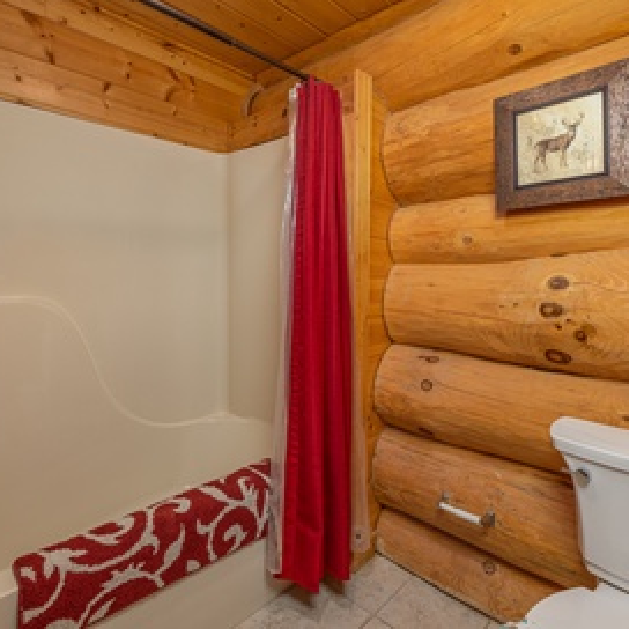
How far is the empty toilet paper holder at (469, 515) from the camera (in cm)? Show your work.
Edge pixels: (437, 502), (495, 522)
Physical span ≈ 21.1 cm
Span in pixels = √((495 − 437)² + (522 − 502)²) = 61 px
Focal length ≈ 410 px
Distance = focal length × physical span ÷ span in pixels = 410 × 21.1 ÷ 61 = 141.8 cm
